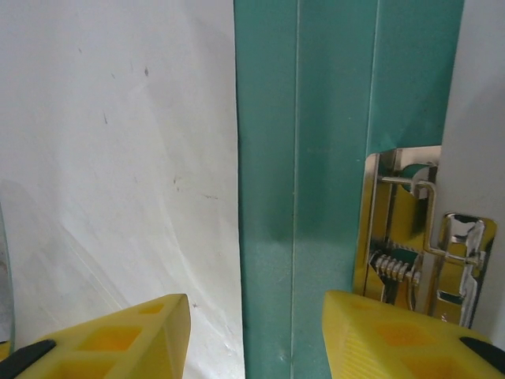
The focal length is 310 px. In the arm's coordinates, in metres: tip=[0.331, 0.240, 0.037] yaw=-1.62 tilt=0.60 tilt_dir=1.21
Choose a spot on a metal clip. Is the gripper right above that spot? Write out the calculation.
Metal clip: pixel (410, 253)
Spot straight below the gripper: (285, 278)
Gap right in the picture ≈ 0.038 m
Gap up in the picture ≈ 0.021 m
Picture right, in the arm's axes = (cos(yaw), sin(yaw)) = (cos(-1.62), sin(-1.62)) = (-0.049, -0.999)
Picture up, in the arm's axes = (-sin(yaw), cos(yaw)) = (0.999, -0.049)
Move = gap right · picture right + gap up · picture up = 0.038 · (-0.049, -0.999) + 0.021 · (0.999, -0.049) = (0.019, -0.039) m
Goal = tip + move = (0.331, 0.240) + (0.019, -0.039) = (0.350, 0.201) m
Length of the move = √(0.019² + (-0.039)²) = 0.043 m
Lined up (within 0.02 m)? 0.043 ≥ 0.02, so no
